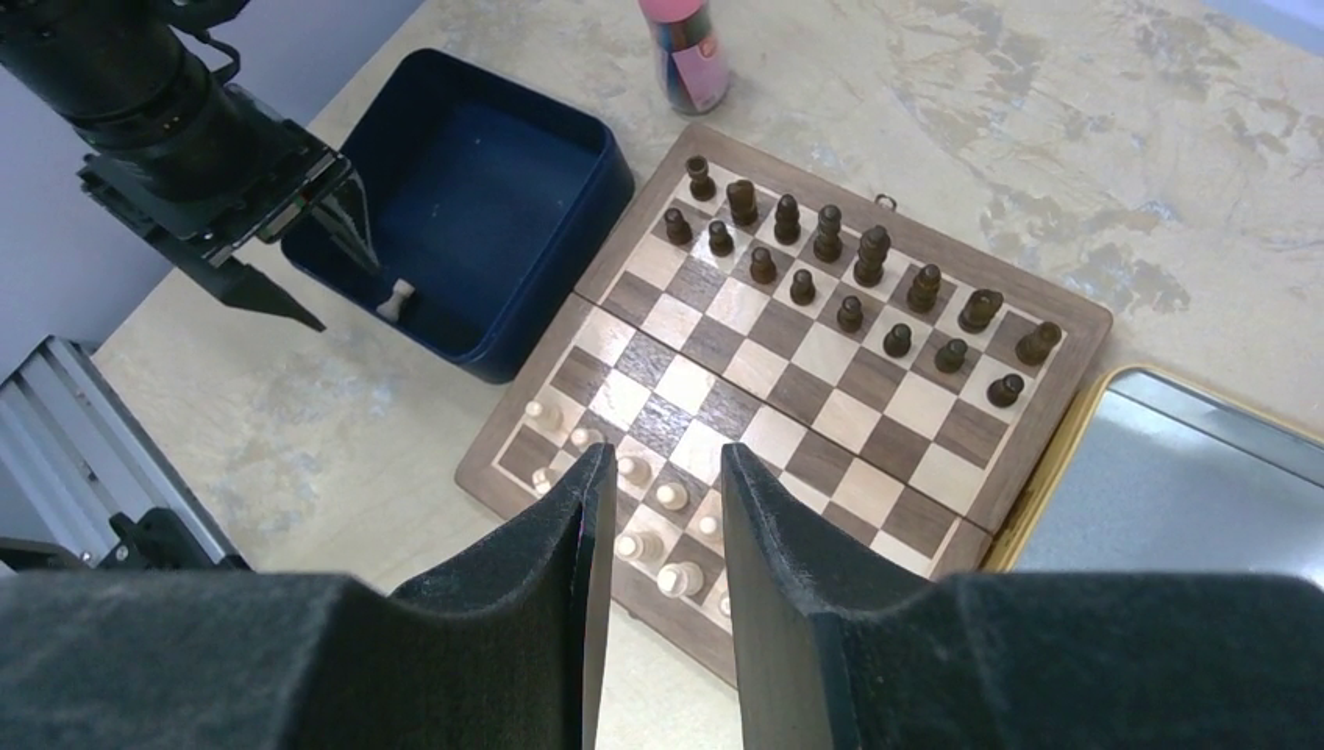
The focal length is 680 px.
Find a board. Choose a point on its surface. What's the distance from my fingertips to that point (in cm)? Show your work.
Where the fingertips would meet: pixel (667, 455), depth ≈ 15.0 cm
Board: pixel (687, 363), depth ≈ 41.5 cm
Ahead = object depth − fingertip depth = 41.5 − 15.0 = 26.5 cm
Right of the fingertips ≈ 0.9 cm
Down from the fingertips ≈ -2.9 cm
Distance = √(ahead² + right² + down²) = √(26.5² + 0.9² + (-2.9)²) = 26.7 cm
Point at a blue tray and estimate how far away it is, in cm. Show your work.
Position in the image: (498, 180)
Edge pixels: (415, 286), (536, 93)
Size in the image = √((536 − 415)² + (286 − 93)²) = 228 px
Actual size ≈ 16.4 cm
Depth = focal length × actual size / size in the image = 680 × 16.4 / 228 = 48.9 cm
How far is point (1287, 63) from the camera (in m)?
0.415
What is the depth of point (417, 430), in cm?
46.9
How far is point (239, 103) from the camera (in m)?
0.338
